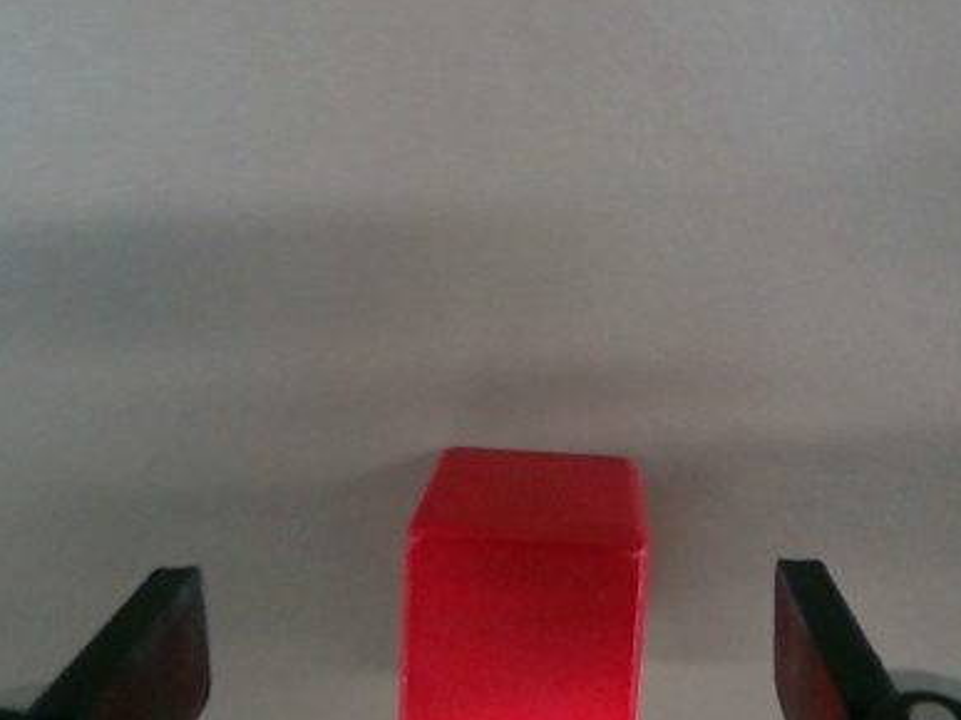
Measured from the fingertips, the red block is three centimetres away.
